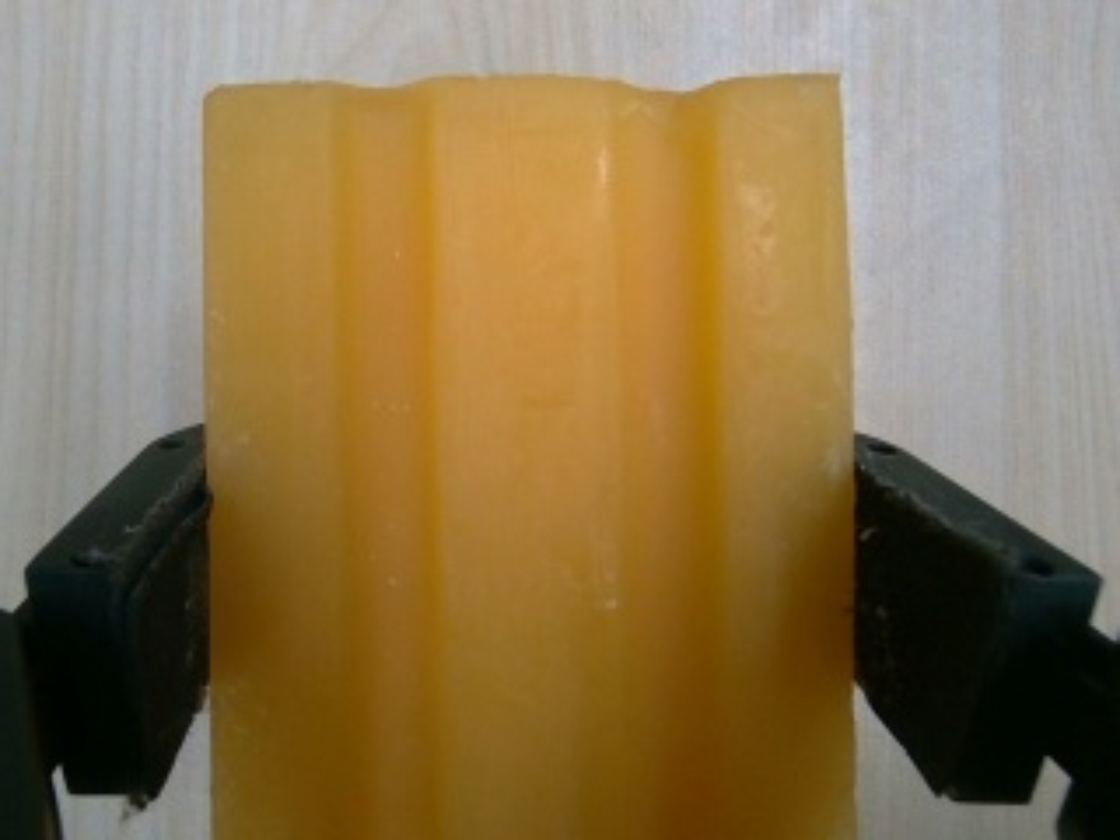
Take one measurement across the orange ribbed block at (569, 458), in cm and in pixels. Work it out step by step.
True span ≈ 6.6 cm
Opposite edges: (208, 458), (852, 458)
Span in the image = 852 - 208 = 644 px
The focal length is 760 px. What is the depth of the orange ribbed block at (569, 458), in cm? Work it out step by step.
Distance = focal length * true span / span in the image = 760 * 6.6 / 644 = 7.8 cm
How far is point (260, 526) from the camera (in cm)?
7.8
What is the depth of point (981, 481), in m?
0.166
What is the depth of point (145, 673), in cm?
6.8
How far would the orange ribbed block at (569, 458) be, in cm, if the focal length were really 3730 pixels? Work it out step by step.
Distance = focal length * true span / span in the image = 3730 * 6.6 / 644 = 38.2 cm
